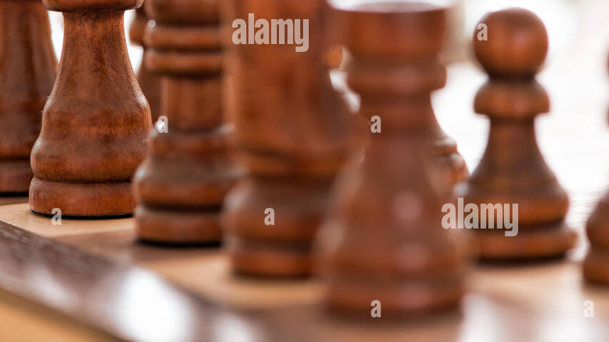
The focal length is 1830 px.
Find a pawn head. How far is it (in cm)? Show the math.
Location: (510, 42)
Edge pixels: (473, 38), (548, 47)
Size in pixels = sqrt((548 - 473)^2 + (47 - 38)^2) = 76 px
Actual size: about 1.4 cm
Depth = focal length * actual size / size in pixels = 1830 * 1.4 / 76 = 33.7 cm
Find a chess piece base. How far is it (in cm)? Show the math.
Location: (394, 296)
Edge pixels: (326, 296), (463, 293)
Size in pixels = sqrt((463 - 326)^2 + (296 - 293)^2) = 137 px
Actual size: about 2.2 cm
Depth = focal length * actual size / size in pixels = 1830 * 2.2 / 137 = 29.4 cm
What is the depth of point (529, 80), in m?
0.341
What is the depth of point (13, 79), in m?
0.406
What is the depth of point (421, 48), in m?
0.295
